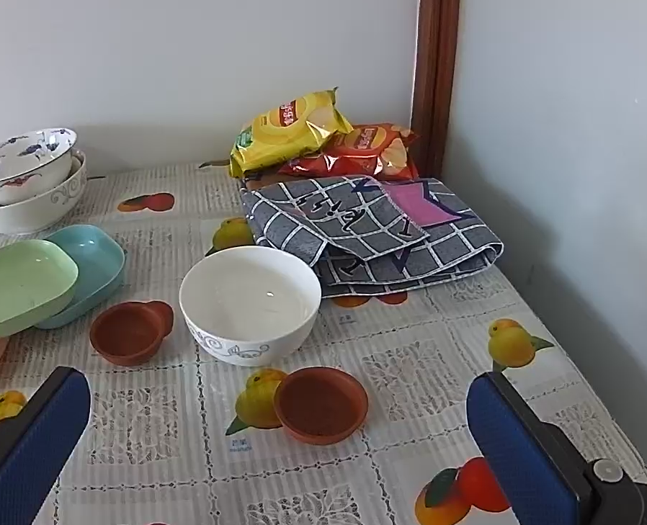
Tell me how far into the scene point (x=372, y=377) sits, measured from the camera. [inches] Digits only.
15.2
Tell me how far it is between point (x=497, y=364) and point (x=537, y=297). [inches] Digits only.
10.9
Tell me the distance from the viewpoint to point (x=497, y=364). [inches] Digits only.
15.8
